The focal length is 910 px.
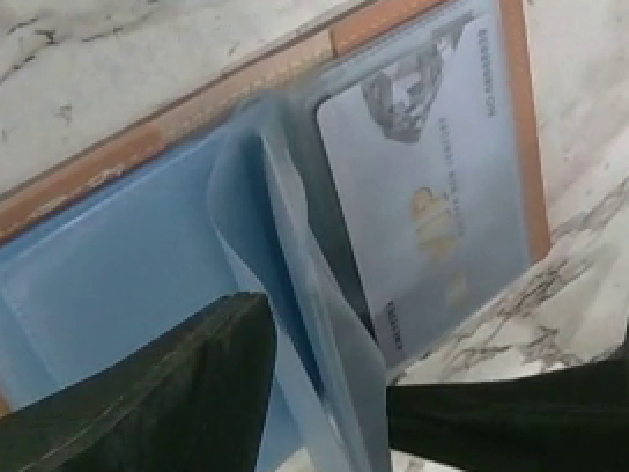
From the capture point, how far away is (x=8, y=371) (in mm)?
186

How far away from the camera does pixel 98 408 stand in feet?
0.334

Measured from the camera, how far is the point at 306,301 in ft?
0.670

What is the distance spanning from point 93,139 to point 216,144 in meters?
0.025

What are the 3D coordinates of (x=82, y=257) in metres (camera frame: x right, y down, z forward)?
(-0.044, 0.004, 0.186)

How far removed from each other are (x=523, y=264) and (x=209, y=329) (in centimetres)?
15.9

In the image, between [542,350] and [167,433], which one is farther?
[542,350]

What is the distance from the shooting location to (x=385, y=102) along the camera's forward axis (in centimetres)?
20.8

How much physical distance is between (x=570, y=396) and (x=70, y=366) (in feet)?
0.335

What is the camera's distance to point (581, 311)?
1.064 ft

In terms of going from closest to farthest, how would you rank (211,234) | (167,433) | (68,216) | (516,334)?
(167,433) < (68,216) < (211,234) < (516,334)

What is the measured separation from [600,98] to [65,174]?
6.74 inches

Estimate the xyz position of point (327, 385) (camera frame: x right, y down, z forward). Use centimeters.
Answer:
(0.3, 3.3, 20.3)

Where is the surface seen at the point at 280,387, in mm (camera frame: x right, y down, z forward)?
(-8, 38, 235)

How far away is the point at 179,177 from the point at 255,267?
0.088 feet

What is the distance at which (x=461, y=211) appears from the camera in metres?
0.240

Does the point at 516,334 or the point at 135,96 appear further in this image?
the point at 516,334

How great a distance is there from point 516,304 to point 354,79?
12.4 centimetres

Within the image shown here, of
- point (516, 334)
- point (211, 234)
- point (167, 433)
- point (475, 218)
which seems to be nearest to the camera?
point (167, 433)

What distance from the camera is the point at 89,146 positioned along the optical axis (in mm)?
182

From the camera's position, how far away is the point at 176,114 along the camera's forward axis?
0.190 meters

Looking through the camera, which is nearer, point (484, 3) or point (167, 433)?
point (167, 433)

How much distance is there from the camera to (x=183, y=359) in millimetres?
117
